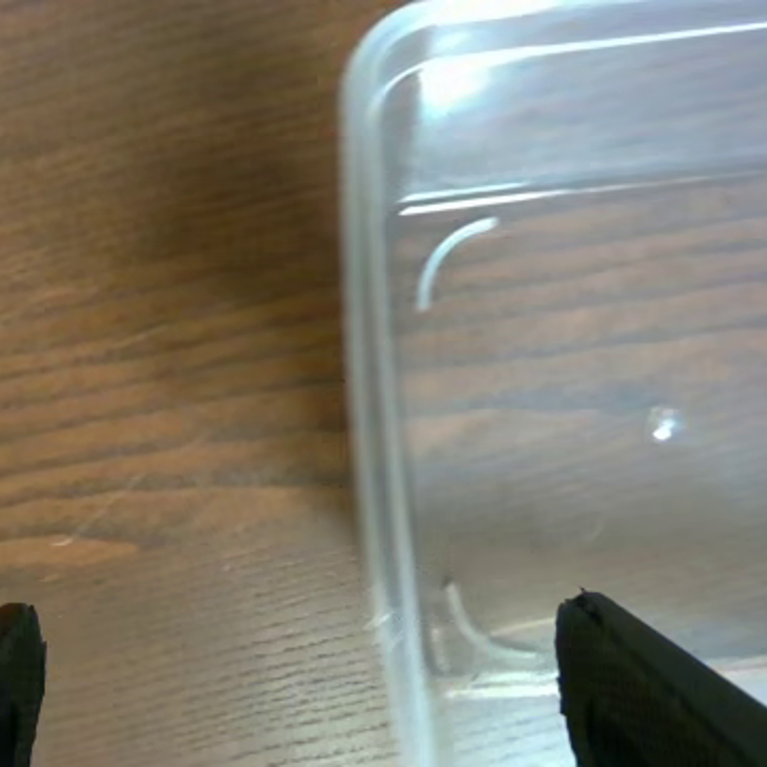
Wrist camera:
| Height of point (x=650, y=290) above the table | 0.0 inches. |
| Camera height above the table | 9.2 inches. |
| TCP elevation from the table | 5.4 inches. |
